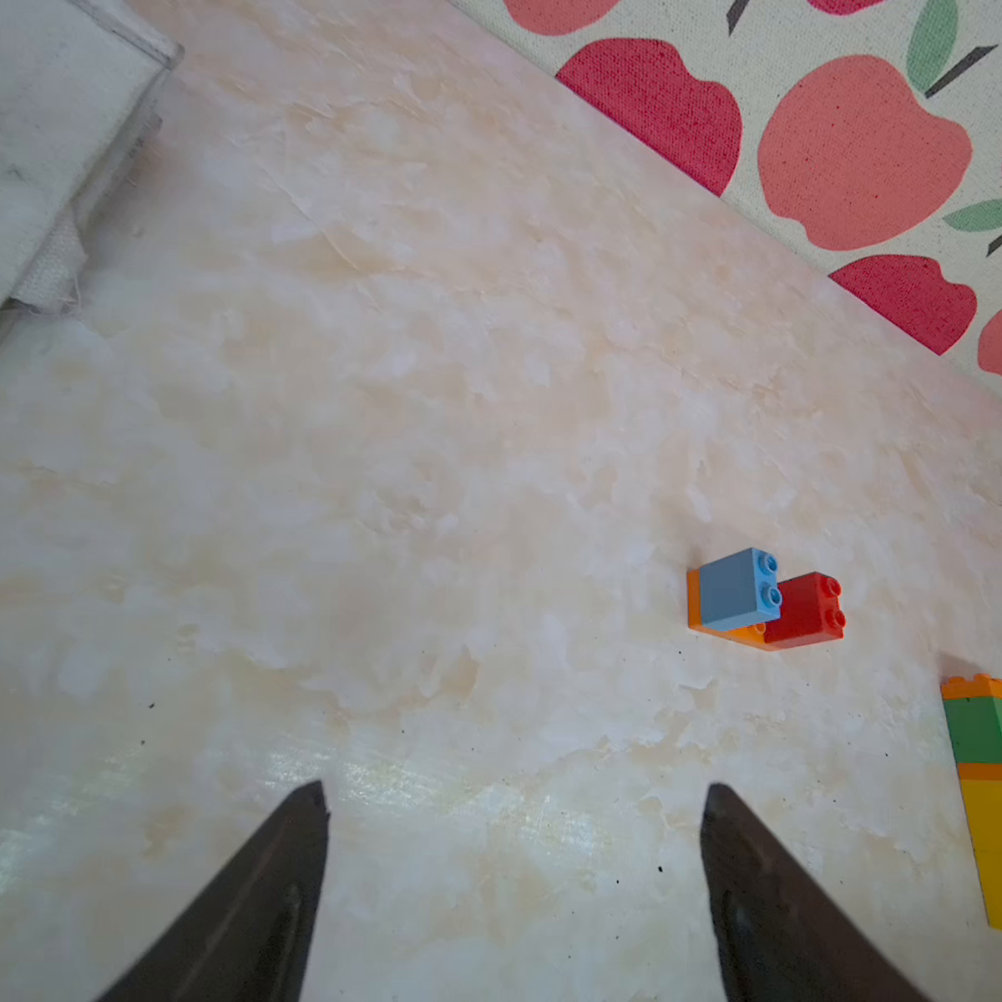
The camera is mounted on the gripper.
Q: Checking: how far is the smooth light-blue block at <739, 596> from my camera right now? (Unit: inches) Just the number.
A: 11.1
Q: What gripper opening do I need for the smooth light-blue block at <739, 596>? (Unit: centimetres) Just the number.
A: 3.8
